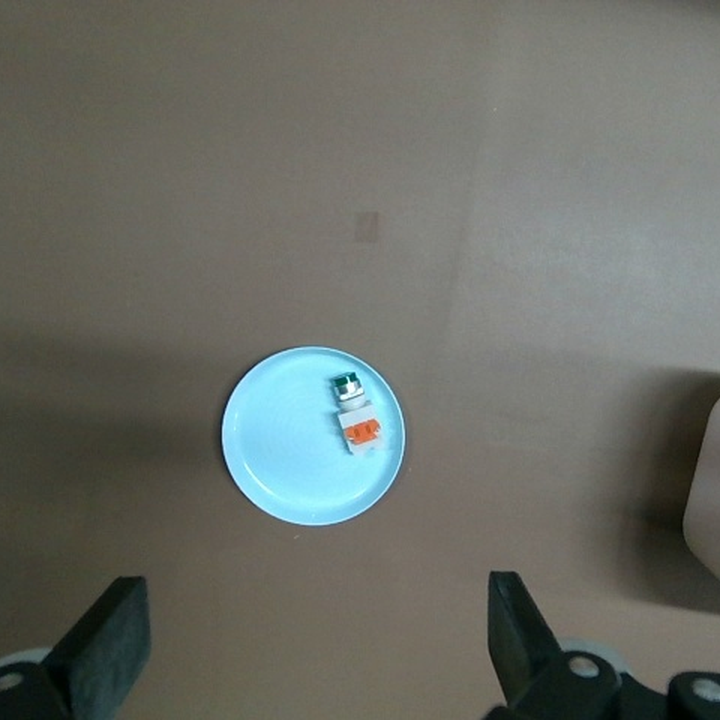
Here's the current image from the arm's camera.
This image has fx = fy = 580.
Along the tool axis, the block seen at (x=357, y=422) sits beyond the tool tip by 40 cm.
